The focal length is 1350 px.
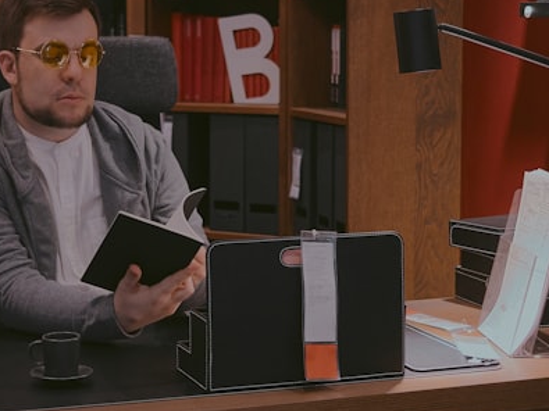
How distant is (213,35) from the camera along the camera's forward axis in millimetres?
4119

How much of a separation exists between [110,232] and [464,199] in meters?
1.52

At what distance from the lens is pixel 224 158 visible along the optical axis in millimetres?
4073

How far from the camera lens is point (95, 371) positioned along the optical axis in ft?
7.41

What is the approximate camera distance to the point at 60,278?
8.78 ft

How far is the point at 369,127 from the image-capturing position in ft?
11.2

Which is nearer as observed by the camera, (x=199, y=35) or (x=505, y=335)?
(x=505, y=335)

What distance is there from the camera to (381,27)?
3.41 metres

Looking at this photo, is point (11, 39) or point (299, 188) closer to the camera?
point (11, 39)

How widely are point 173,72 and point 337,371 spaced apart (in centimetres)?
105

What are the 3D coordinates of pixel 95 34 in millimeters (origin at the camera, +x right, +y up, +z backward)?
(-358, 344, -2702)

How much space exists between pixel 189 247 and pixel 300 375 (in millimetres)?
270

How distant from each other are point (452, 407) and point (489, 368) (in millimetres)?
149

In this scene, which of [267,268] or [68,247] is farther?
[68,247]

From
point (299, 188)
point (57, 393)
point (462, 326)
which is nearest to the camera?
point (57, 393)

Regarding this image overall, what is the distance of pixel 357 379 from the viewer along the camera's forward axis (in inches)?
87.1

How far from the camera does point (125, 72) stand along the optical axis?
2.93 metres

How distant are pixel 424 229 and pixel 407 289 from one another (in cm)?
17

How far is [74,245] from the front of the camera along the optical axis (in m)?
2.73

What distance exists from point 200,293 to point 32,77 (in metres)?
0.54

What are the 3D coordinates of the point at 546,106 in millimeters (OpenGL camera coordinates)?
(618, 225, -3043)

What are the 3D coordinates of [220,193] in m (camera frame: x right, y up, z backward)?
(-0.16, 0.04, -4.10)

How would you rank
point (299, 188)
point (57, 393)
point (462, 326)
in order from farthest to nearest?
point (299, 188)
point (462, 326)
point (57, 393)
